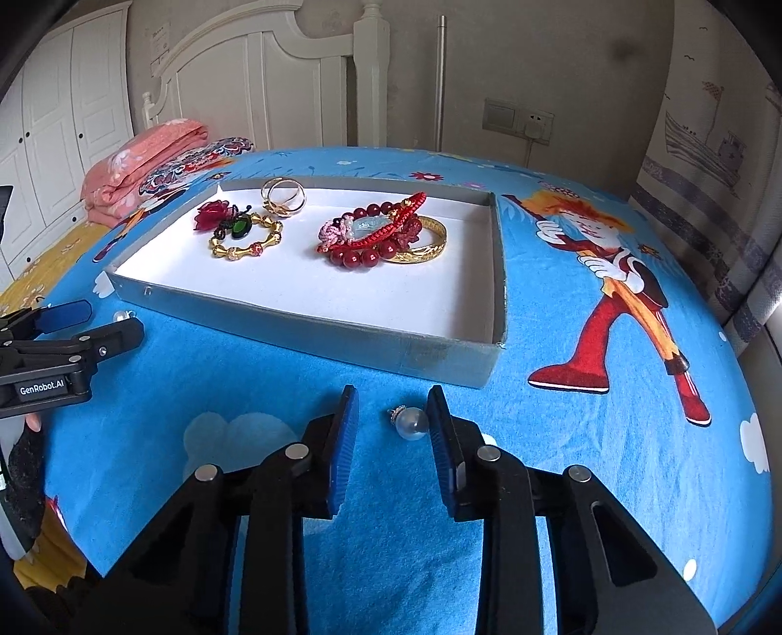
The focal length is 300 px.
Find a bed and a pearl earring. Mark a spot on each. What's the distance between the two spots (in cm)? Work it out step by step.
Bed: pixel (611, 464), depth ≈ 10.3 cm
Pearl earring: pixel (412, 423), depth ≈ 11.7 cm
Gap across the image ≈ 9.9 cm
Depth gap = 11.7 - 10.3 = 1.4 cm
Total distance = √(gap across the image² + depth gap²) = √(9.9² + 1.4²) = 10.0 cm
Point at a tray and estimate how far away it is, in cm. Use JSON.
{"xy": [440, 349], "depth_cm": 11.9}
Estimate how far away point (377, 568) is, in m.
0.08
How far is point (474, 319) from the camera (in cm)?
16.5
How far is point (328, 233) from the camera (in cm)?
18.2
